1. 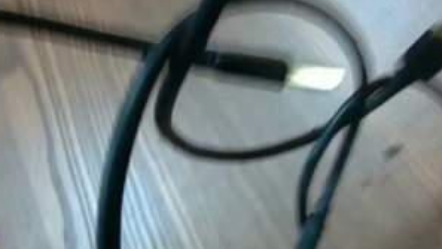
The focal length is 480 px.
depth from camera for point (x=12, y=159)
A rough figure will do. 46 centimeters
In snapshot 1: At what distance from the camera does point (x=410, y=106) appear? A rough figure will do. 30 centimeters
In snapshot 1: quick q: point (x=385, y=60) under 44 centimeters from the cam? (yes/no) yes
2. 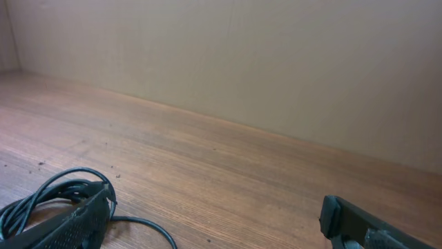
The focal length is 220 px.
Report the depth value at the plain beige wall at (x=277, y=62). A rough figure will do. 56 centimeters
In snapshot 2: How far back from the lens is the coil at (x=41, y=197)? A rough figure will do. 29 centimeters
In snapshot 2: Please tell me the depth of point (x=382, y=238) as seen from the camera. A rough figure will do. 6 centimeters
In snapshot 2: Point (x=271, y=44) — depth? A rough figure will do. 55 centimeters
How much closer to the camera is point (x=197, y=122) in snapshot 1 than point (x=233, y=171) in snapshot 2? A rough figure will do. 7 centimeters
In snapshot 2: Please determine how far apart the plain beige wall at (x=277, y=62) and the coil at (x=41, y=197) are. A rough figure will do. 53 centimeters
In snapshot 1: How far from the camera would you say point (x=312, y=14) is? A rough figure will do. 34 centimeters
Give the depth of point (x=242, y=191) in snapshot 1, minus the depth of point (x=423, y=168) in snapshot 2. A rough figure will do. -20 centimeters
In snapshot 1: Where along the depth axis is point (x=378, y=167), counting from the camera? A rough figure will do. 30 centimeters
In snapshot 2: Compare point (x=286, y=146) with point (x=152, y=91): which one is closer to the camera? point (x=286, y=146)
